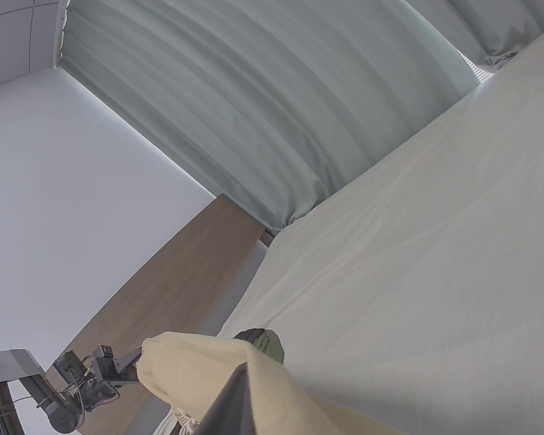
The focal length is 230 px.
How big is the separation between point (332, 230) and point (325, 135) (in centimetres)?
52.3

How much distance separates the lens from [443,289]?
29.4 centimetres

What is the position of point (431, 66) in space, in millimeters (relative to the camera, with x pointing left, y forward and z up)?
(-658, 738, 639)

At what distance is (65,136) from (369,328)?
1.906 m

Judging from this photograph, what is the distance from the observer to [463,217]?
358 mm

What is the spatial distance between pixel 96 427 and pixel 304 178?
1520 mm

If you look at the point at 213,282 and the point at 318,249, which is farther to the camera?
the point at 213,282

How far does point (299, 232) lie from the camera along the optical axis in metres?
1.184

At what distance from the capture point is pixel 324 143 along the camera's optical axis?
1127 millimetres

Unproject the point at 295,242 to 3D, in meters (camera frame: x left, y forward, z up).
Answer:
(-0.115, 1.094, -0.121)

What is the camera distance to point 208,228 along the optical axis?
131.3 cm

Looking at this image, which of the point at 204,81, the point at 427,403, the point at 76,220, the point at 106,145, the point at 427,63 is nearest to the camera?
the point at 427,403

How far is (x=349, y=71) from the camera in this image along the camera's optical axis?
89.0cm

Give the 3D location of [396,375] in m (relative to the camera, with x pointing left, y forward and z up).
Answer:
(-0.178, 0.246, -0.214)

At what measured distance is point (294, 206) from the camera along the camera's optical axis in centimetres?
140.2

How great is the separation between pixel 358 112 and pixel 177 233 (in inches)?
43.45

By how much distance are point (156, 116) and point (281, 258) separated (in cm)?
122.9

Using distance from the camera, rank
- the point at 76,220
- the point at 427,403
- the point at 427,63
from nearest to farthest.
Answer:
1. the point at 427,403
2. the point at 427,63
3. the point at 76,220

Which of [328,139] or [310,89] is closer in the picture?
[310,89]

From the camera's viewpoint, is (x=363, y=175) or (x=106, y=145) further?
(x=106, y=145)

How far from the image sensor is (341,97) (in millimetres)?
969

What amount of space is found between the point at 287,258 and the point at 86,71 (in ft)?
6.747

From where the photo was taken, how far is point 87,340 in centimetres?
66.7
